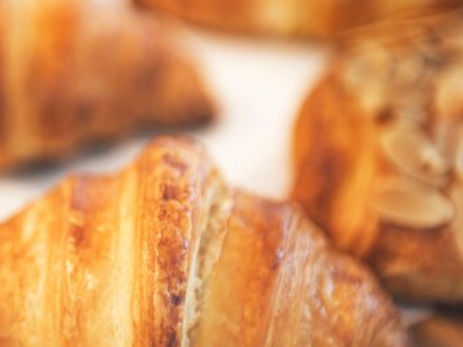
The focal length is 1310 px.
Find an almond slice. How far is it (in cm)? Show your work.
Position in the image: (411, 204)
Edge pixels: (374, 196), (454, 213)
Apparent size = sqrt((454 - 374)^2 + (213 - 196)^2) = 82 px
Real size: about 2.4 cm
Depth = focal length * real size / apparent size = 1310 * 2.4 / 82 = 38.3 cm
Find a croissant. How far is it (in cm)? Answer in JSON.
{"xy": [166, 301], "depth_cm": 33.2}
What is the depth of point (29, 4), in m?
0.465
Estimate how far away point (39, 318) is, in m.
0.352
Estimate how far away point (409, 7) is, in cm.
50.4
